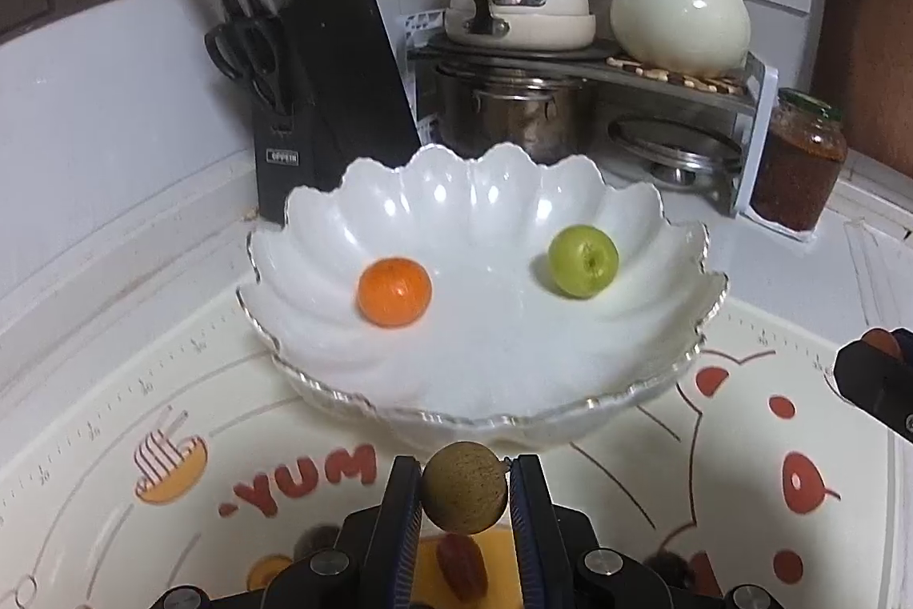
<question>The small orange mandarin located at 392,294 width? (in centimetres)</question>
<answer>roughly 4.6 centimetres</answer>
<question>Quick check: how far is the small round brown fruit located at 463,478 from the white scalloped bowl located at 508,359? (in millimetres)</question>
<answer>roughly 185 millimetres</answer>
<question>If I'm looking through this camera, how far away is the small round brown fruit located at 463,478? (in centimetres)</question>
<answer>roughly 11.2 centimetres</answer>
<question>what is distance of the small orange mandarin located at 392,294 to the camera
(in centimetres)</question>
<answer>roughly 29.3 centimetres</answer>
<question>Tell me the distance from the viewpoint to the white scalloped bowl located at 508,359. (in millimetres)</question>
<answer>roughly 294 millimetres</answer>
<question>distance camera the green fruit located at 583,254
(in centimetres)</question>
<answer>roughly 30.7 centimetres</answer>
